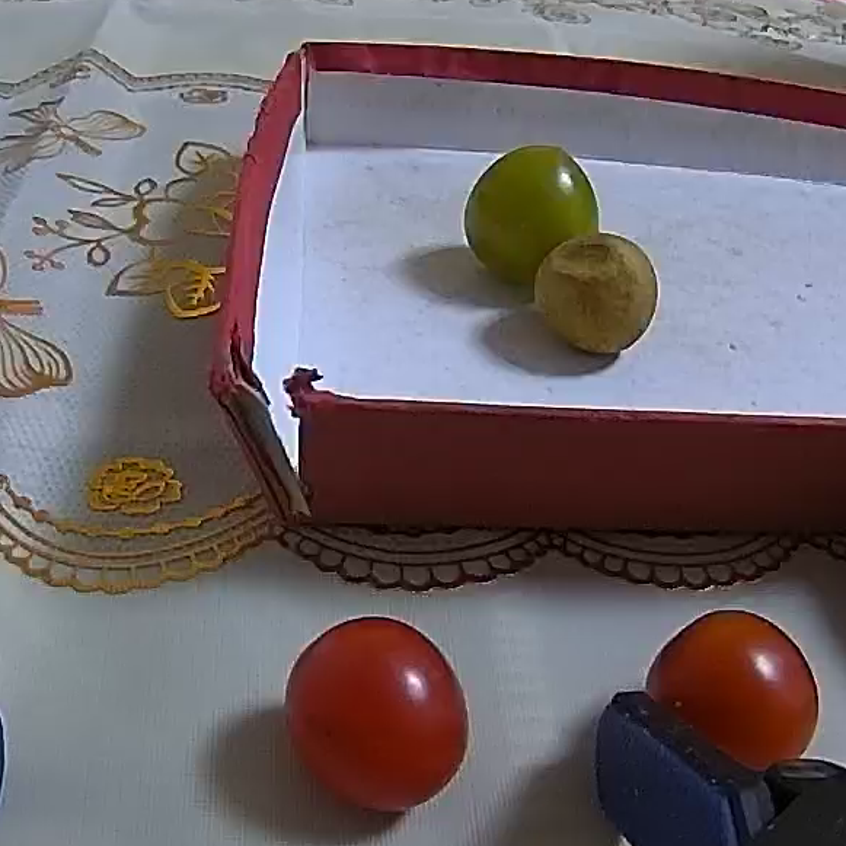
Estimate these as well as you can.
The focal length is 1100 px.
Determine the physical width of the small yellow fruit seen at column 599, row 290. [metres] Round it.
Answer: Close to 0.03 metres.
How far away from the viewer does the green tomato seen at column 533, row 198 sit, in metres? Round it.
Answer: It's about 0.26 metres away.
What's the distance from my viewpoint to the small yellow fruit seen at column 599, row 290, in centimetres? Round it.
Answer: Somewhere near 24 centimetres.
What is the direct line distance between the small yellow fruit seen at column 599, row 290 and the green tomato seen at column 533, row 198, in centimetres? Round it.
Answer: It comes to 3 centimetres.
